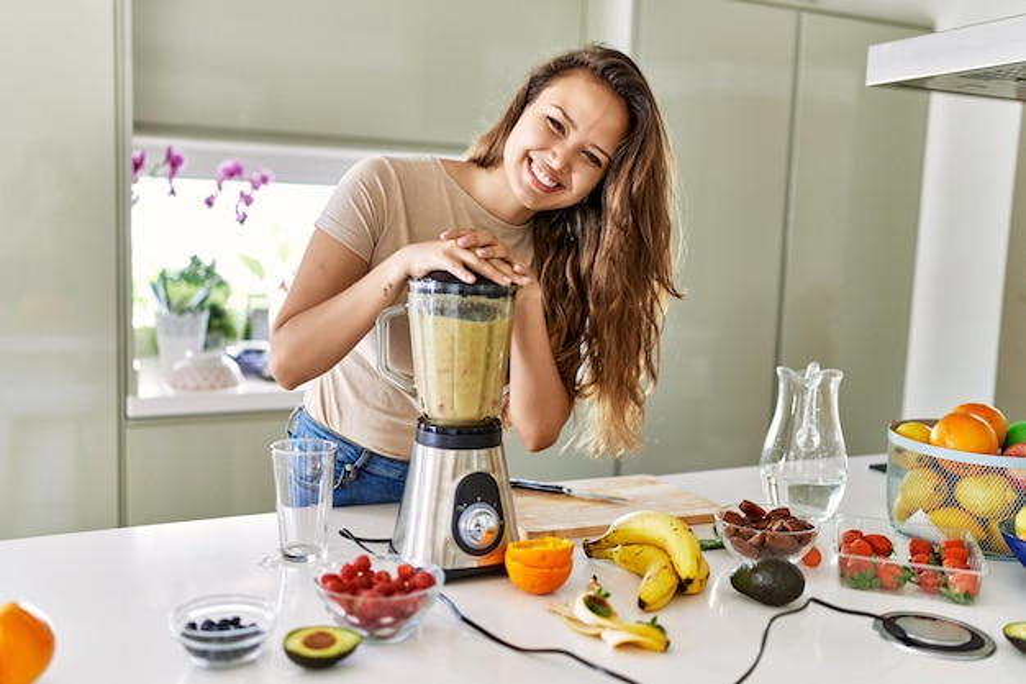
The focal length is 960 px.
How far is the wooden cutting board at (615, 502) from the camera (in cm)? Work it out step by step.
Opposite edges: (520, 529), (718, 505)
True span ≈ 27.8 cm
Span in the image = sqrt((718 - 520)^2 + (529 - 505)^2) = 199 px
Depth = focal length * true span / span in the image = 960 * 27.8 / 199 = 134.1 cm
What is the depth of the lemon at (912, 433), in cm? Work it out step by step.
Opposite edges: (894, 427), (931, 436)
True span ≈ 5.1 cm
Span in the image = sqrt((931 - 894)^2 + (436 - 427)^2) = 38 px
Depth = focal length * true span / span in the image = 960 * 5.1 / 38 = 128.8 cm
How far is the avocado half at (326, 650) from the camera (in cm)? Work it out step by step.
Opposite edges: (282, 642), (361, 642)
True span ≈ 6.9 cm
Span in the image = 361 - 282 = 79 px
Depth = focal length * true span / span in the image = 960 * 6.9 / 79 = 83.8 cm
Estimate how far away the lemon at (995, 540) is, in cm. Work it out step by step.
Opposite edges: (996, 518), (996, 558)
True span ≈ 4.9 cm
Span in the image = 558 - 518 = 40 px
Depth = focal length * true span / span in the image = 960 * 4.9 / 40 = 117.6 cm
